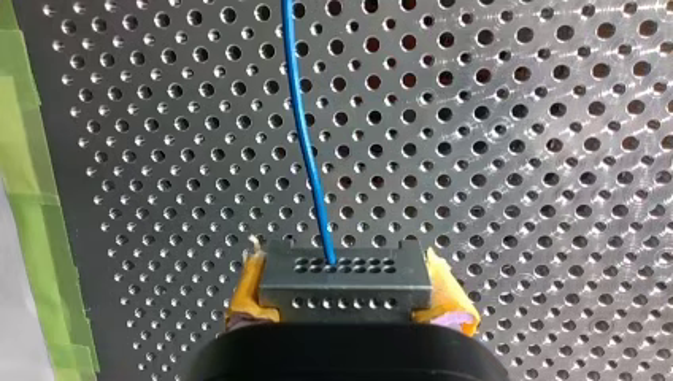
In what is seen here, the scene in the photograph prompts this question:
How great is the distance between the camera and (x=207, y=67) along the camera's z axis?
284 mm

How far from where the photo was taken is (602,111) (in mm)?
263

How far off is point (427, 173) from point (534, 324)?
0.424 ft

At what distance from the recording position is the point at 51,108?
0.308m

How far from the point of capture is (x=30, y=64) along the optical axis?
29.9cm

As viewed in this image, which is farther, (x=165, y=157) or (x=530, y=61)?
(x=165, y=157)

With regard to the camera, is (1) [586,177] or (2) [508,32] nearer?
(2) [508,32]

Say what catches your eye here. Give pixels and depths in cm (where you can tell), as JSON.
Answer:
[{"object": "connector", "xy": [345, 278]}, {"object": "green tape", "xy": [24, 197], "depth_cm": 33.6}, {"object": "table", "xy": [515, 159], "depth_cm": 27.9}, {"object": "cable", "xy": [307, 135]}]

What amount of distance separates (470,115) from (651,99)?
0.308 ft

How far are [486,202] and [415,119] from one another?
67 millimetres

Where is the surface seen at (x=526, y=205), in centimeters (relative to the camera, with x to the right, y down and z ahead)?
(11.3, 0.1, 28.8)

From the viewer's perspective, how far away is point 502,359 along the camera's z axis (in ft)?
1.082

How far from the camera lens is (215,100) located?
291 mm

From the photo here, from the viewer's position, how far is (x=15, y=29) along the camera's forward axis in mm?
292

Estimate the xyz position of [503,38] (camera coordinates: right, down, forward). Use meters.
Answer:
(0.088, -0.088, 0.256)

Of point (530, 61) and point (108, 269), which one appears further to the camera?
point (108, 269)

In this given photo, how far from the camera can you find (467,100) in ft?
0.888

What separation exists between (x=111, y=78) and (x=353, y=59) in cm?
14.9
